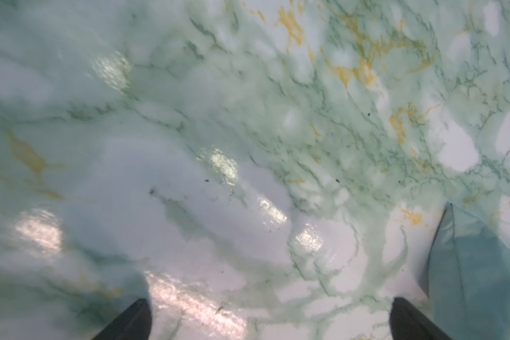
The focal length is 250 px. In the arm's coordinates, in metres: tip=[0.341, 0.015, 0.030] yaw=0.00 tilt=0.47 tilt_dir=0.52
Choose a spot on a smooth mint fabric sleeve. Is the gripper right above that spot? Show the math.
Smooth mint fabric sleeve: pixel (491, 309)
Spot straight below the gripper: (248, 280)
Offset right in the image ≈ 0.118 m
Offset up in the image ≈ -0.025 m
Image right, in the arm's axes = (cos(yaw), sin(yaw)) = (cos(0.00), sin(0.00)) = (1.000, 0.000)
Image up, in the arm's axes = (-sin(yaw), cos(yaw)) = (0.000, 1.000)
Move = offset right * image right + offset up * image up = 0.118 * (1.000, 0.000) + (-0.025) * (0.000, 1.000) = (0.118, -0.025) m
Target = tip + move = (0.341, 0.015) + (0.118, -0.025) = (0.459, -0.010) m
Length of the move = sqrt(0.118^2 + (-0.025)^2) = 0.121 m
Lined up (within 0.02 m)? 0.121 >= 0.02, so no
